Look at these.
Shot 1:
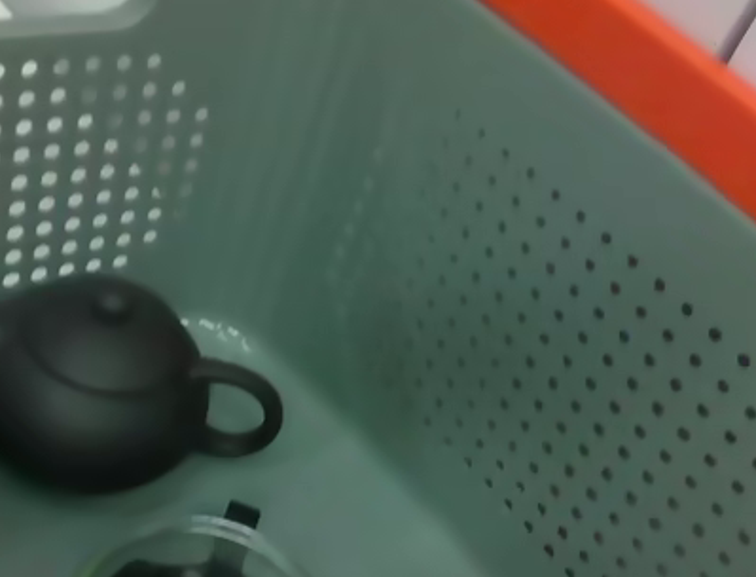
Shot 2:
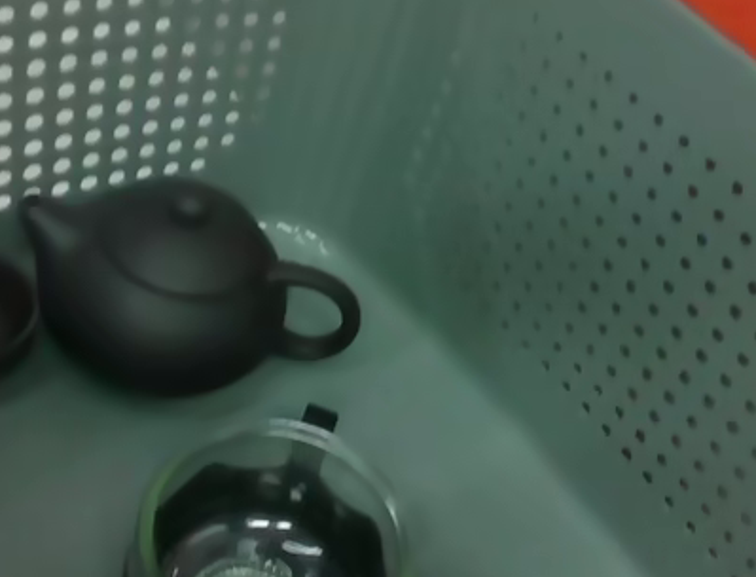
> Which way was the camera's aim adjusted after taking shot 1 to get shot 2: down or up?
Down.
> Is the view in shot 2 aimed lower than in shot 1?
Yes.
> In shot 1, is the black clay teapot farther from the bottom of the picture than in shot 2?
No.
